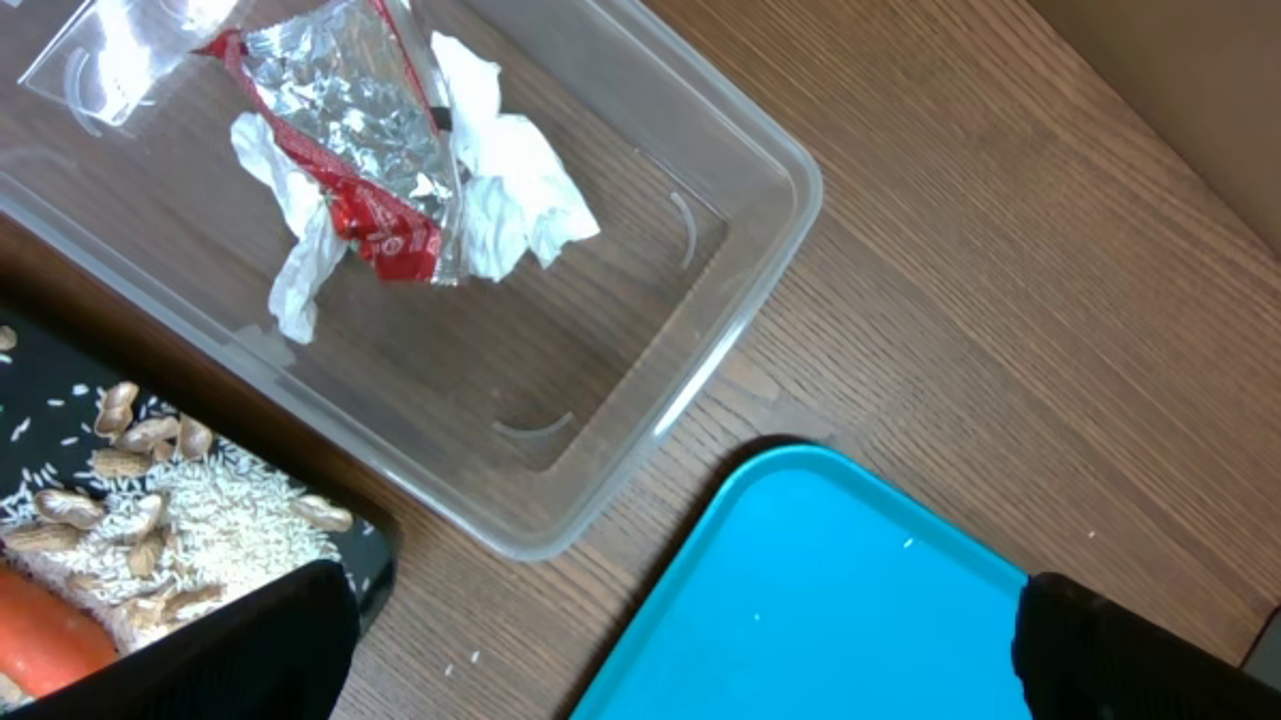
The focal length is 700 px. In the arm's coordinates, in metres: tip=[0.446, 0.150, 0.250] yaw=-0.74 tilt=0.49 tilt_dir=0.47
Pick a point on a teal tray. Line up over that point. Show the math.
Teal tray: pixel (821, 626)
Going straight down, the gripper lands at: (591, 421)
Error right in the image ~ 0.121 m
Error up in the image ~ -0.109 m
Image right, in the arm's axes = (cos(yaw), sin(yaw)) = (cos(-0.74), sin(-0.74)) = (0.738, -0.674)
Image up, in the arm's axes = (-sin(yaw), cos(yaw)) = (0.674, 0.738)
Move = error right * image right + error up * image up = 0.121 * (0.738, -0.674) + (-0.109) * (0.674, 0.738) = (0.016, -0.162) m
New position = tip + move = (0.446, 0.150) + (0.016, -0.162) = (0.462, -0.012) m
Distance to move = sqrt(0.016**2 + (-0.162)**2) = 0.163 m
Lined up before the move (within 0.02 m)? 0.163 >= 0.02, so no
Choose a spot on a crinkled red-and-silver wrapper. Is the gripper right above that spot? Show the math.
Crinkled red-and-silver wrapper: pixel (335, 73)
Going straight down, the gripper lands at: (591, 421)
Error right in the image ~ -0.104 m
Error up in the image ~ 0.142 m
Image right, in the arm's axes = (cos(yaw), sin(yaw)) = (cos(-0.74), sin(-0.74)) = (0.738, -0.674)
Image up, in the arm's axes = (-sin(yaw), cos(yaw)) = (0.674, 0.738)
Move = error right * image right + error up * image up = -0.104 * (0.738, -0.674) + 0.142 * (0.674, 0.738) = (0.019, 0.175) m
New position = tip + move = (0.446, 0.150) + (0.019, 0.175) = (0.465, 0.325) m
Distance to move = sqrt(0.019**2 + 0.175**2) = 0.176 m
Lined up (within 0.02 m)? 0.176 >= 0.02, so no
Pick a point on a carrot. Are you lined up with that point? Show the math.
Carrot: pixel (54, 641)
Going straight down, the gripper lands at: (591, 421)
Error right in the image ~ -0.221 m
Error up in the image ~ -0.088 m
Image right, in the arm's axes = (cos(yaw), sin(yaw)) = (cos(-0.74), sin(-0.74)) = (0.738, -0.674)
Image up, in the arm's axes = (-sin(yaw), cos(yaw)) = (0.674, 0.738)
Move = error right * image right + error up * image up = -0.221 * (0.738, -0.674) + (-0.088) * (0.674, 0.738) = (-0.222, 0.084) m
New position = tip + move = (0.446, 0.150) + (-0.222, 0.084) = (0.224, 0.234) m
Distance to move = sqrt((-0.222)**2 + 0.084**2) = 0.237 m
Lined up (within 0.02 m)? 0.237 >= 0.02, so no
